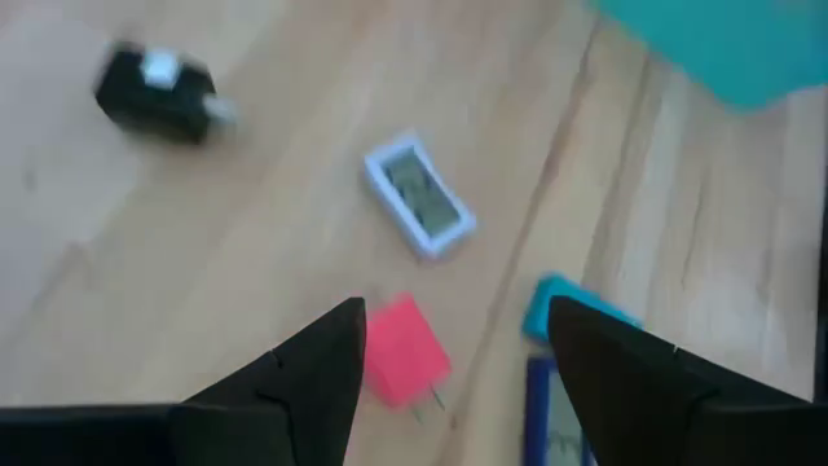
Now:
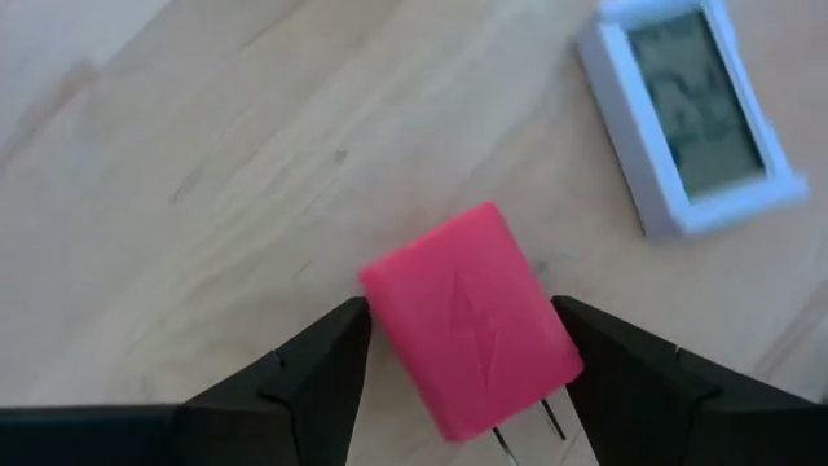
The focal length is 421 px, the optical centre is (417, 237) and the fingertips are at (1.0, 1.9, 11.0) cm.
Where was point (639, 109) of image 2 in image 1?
[396, 202]
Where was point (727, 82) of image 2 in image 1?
[432, 180]
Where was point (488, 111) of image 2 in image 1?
[324, 219]
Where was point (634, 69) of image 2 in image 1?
[389, 184]
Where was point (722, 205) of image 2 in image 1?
[445, 238]
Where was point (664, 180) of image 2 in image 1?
[417, 233]
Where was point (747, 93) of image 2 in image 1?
[440, 184]
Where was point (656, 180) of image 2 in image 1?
[414, 234]
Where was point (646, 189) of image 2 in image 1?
[412, 239]
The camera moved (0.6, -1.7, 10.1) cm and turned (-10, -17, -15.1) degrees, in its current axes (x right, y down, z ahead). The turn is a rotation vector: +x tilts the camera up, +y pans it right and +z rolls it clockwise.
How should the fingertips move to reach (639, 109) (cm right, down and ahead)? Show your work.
Same point in image 1: (396, 202)
Lens distortion: small
With the camera's turn undone = (396, 202) rotated by (10, 17, 15.1) degrees = (544, 137)
Disparity in x = 544 - 639 = -95 px
Pixels from centre = 544 - 417 = 127 px
Depth = (focal length * move right - pixels from centre * move ahead) / disparity = (421 * 0.6 - 127 * 10.1) / (-95) = (252.6 - 1282.7) / (-95) = -1030.1 / (-95) = 10.8 cm
Right of the camera = (x - centre x) * depth / focal length = (639 - 417) * 10.8 / 421 = 5.7 cm
Down from the camera = (y - centre y) * depth / focal length = (109 - 237) * 10.8 / 421 = -3.3 cm
Offset = (right, down, depth) - fingertips = (5.7, -3.3, 10.8) - (1.0, 1.9, 11.0) = (4.7, -5.2, -0.2) cm
Between the fingers? no
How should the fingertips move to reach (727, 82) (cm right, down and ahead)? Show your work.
Same point in image 1: (432, 180)
Lens distortion: small
With the camera's turn undone = (432, 180) rotated by (10, 17, 15.1) degrees = (591, 121)
Disparity in x = 591 - 727 = -136 px
Pixels from centre = 591 - 417 = 174 px
Depth = (focal length * move right - pixels from centre * move ahead) / disparity = (421 * 0.6 - 174 * 10.1) / (-136) = (252.6 - 1757.4) / (-136) = -1504.8 / (-136) = 11.1 cm
Right of the camera: about 8.3 cm
Down from the camera: about -4.2 cm
Offset = (right, down, depth) - fingertips = (8.3, -4.2, 11.1) - (1.0, 1.9, 11.0) = (7.3, -6.1, 0.1) cm
Between the fingers? no
